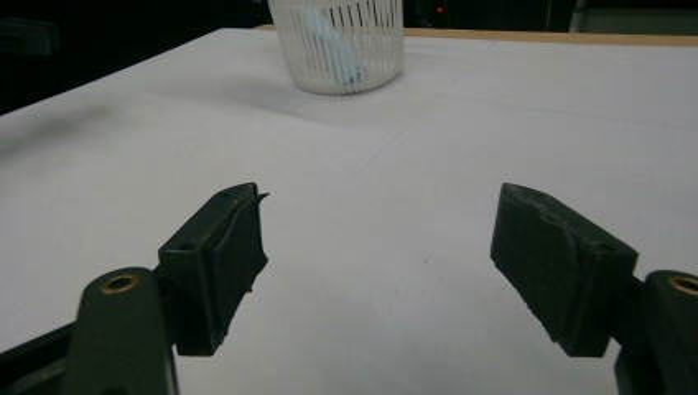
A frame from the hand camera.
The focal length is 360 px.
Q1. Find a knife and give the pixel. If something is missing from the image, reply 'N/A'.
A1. N/A

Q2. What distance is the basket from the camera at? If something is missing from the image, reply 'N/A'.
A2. about 311 mm

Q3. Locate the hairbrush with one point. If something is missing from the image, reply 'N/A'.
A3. N/A

